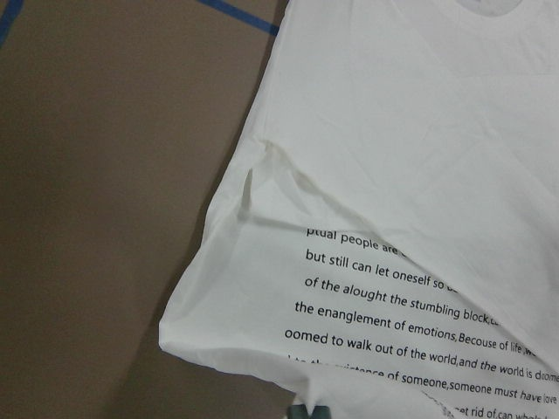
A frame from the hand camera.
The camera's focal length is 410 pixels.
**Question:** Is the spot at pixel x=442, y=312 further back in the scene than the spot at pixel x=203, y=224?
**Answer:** Yes.

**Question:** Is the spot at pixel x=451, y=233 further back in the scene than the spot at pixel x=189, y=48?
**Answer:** Yes.

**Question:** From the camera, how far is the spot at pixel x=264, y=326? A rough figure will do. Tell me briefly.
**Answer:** Somewhere near 333 mm.

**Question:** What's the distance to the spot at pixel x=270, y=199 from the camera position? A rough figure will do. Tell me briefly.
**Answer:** 351 mm.

